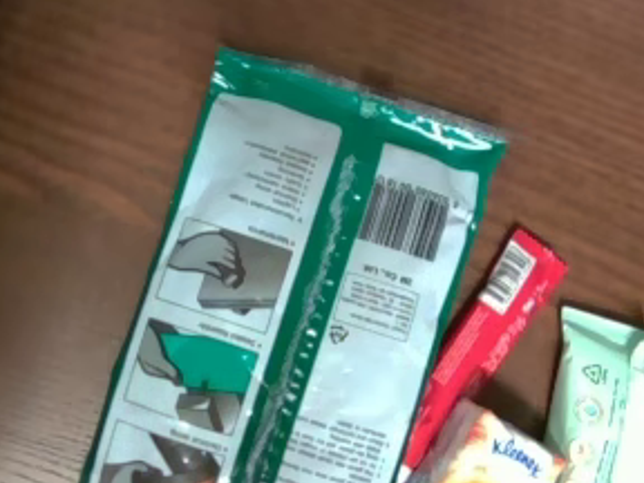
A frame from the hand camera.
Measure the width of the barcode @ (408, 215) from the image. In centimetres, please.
Close to 3.6 cm.

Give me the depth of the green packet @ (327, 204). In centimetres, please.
About 32.6 cm.

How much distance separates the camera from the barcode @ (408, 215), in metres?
0.328 m or so.

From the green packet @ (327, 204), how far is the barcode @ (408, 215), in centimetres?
3.7 cm

